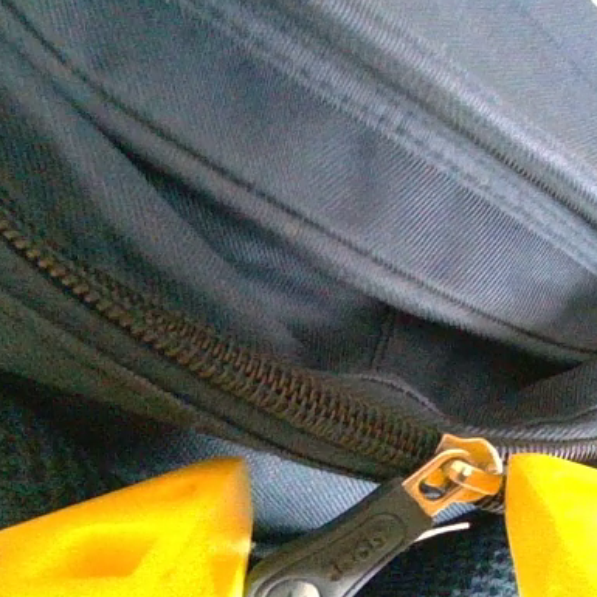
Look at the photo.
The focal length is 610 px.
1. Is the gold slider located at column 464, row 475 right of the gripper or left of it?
That's right.
